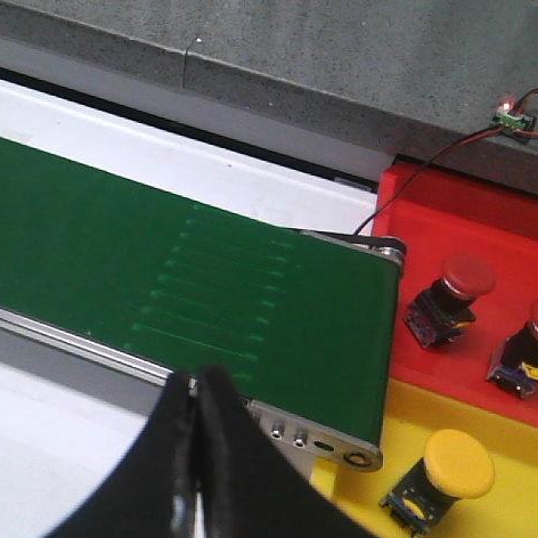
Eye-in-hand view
To centre the yellow tray at pixel (518, 513) in the frame, would a right or left pan of the camera help? right
Moving sideways at a steady speed, the yellow tray at pixel (518, 513) would exit the picture quickest by heading which way, right or left? right
If this photo were rotated 180 degrees, would the red button at pixel (466, 272) end up left of centre? yes
